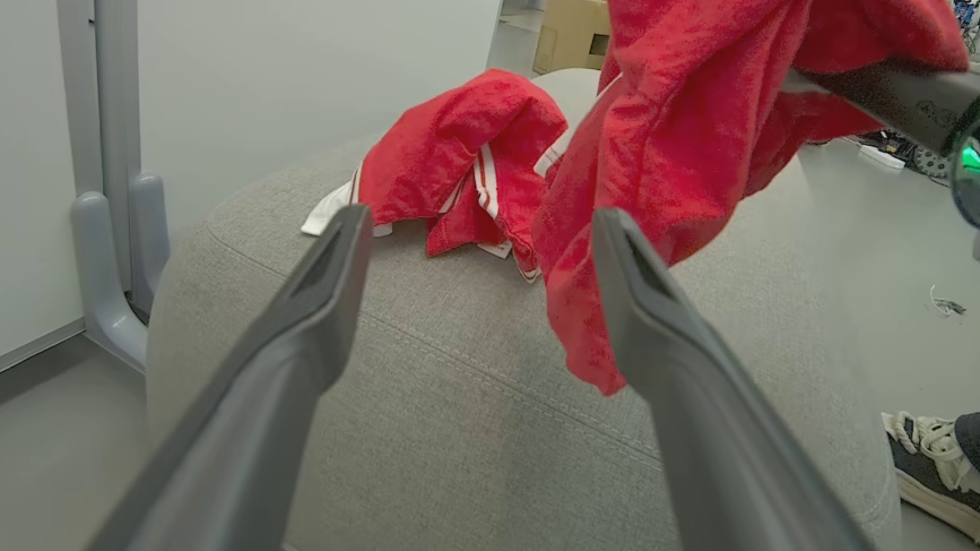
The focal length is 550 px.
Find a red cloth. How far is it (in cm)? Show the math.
Position in the image: (447, 170)
Endpoints: (439, 252), (481, 75)
Apparent span = √((481 - 439)² + (252 - 75)²) = 182 px
True span ≈ 12.6 cm
Depth = focal length × true span / apparent span = 550 × 12.6 / 182 = 38.1 cm
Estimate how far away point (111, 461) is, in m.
0.57
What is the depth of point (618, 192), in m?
0.18
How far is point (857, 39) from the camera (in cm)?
17.6
